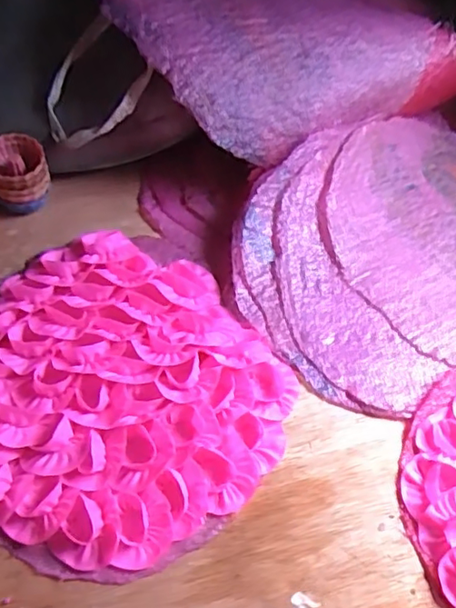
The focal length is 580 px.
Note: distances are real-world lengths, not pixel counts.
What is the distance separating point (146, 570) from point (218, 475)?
10.3cm

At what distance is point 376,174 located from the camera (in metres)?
0.737

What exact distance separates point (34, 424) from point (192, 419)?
0.143 metres

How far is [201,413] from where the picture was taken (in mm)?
532

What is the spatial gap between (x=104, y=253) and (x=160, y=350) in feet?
0.435

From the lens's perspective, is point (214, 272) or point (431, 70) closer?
point (214, 272)

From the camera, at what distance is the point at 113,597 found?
45.6 cm

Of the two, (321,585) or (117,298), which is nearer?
(321,585)

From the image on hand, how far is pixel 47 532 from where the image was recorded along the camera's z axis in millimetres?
463

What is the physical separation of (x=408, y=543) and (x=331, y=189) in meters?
0.399

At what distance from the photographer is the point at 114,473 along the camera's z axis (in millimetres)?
497

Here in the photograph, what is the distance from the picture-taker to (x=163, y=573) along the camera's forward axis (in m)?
0.470

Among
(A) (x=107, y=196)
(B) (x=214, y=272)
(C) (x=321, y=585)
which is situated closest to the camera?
(C) (x=321, y=585)

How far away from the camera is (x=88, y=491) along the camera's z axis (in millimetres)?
489

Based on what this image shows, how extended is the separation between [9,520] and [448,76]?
0.711 meters

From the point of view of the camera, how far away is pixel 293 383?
0.583m

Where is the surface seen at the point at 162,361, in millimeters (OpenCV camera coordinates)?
(-64, 56, 557)

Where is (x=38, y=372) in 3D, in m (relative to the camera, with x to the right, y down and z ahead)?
(-0.181, 0.066, 0.547)

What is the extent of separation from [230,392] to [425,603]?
0.841 feet

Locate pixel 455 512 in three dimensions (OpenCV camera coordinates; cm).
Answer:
(20.5, 18.7, 50.5)

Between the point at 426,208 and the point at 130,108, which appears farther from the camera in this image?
the point at 426,208

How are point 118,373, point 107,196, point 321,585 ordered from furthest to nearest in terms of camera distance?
point 107,196
point 118,373
point 321,585

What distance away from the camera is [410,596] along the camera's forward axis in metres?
0.481
